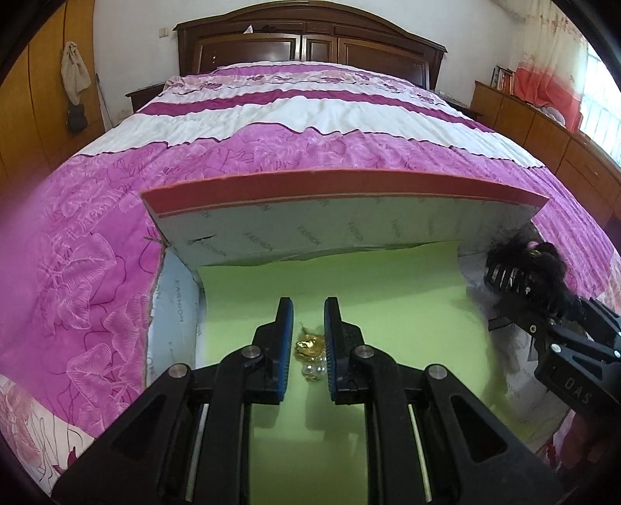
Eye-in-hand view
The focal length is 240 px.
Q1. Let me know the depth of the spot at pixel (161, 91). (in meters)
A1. 1.065 meters

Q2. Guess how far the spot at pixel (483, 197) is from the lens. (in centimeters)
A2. 11.7 centimeters

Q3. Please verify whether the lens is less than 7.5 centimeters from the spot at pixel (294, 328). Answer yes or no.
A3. no

